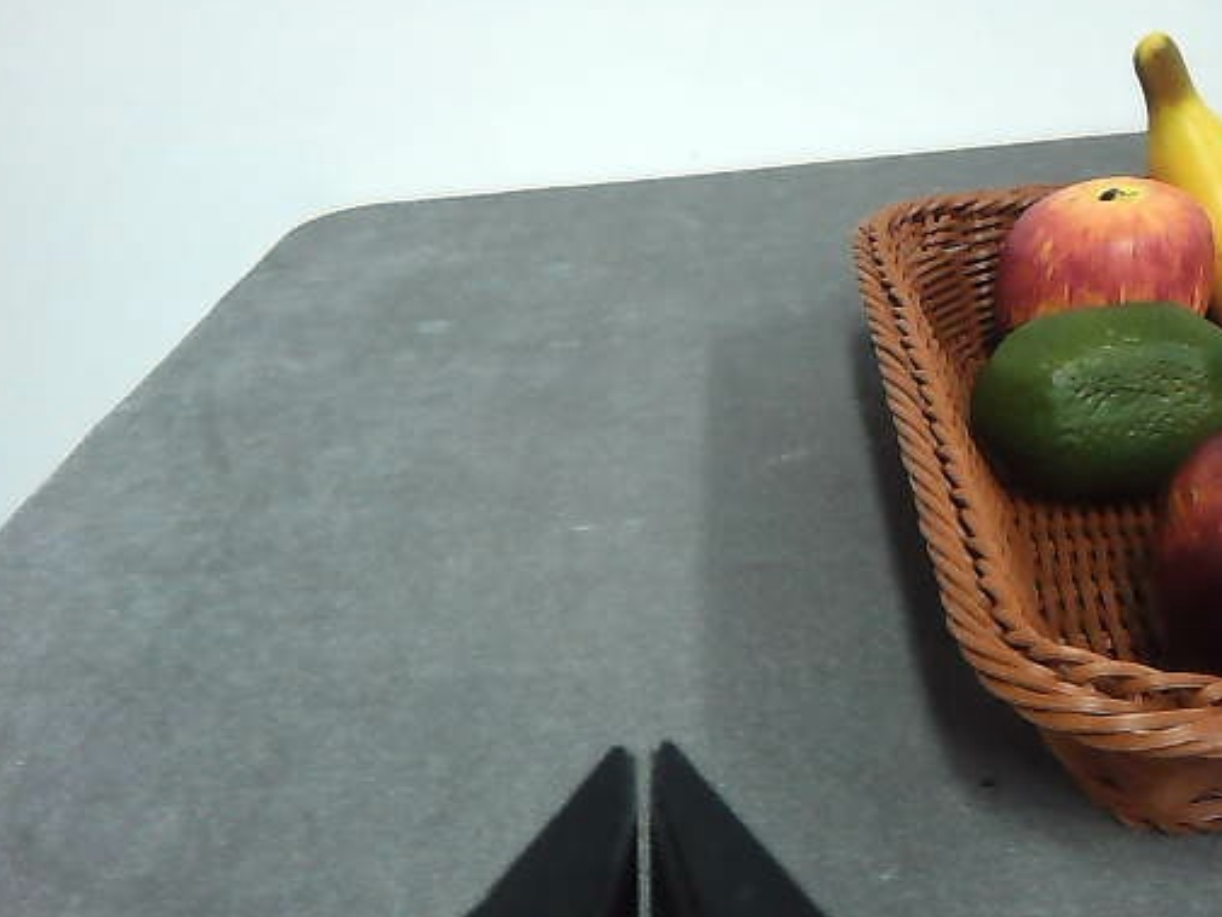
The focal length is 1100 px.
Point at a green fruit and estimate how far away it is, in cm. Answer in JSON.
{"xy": [1092, 402], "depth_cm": 30.8}
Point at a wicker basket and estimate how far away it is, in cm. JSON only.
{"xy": [1172, 748], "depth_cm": 19.6}
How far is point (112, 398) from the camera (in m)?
0.795
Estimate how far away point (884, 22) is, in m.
0.652
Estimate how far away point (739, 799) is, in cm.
26.6
